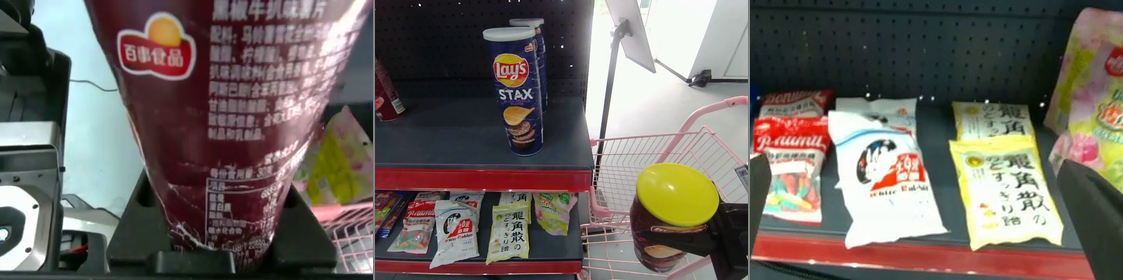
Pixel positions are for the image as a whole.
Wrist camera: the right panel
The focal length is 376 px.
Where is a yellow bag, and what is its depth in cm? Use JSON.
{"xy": [1003, 186], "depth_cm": 53.1}
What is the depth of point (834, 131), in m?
0.535
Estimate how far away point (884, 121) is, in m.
0.607
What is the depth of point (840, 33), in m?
0.591
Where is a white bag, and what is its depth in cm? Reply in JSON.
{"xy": [884, 175], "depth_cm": 51.7}
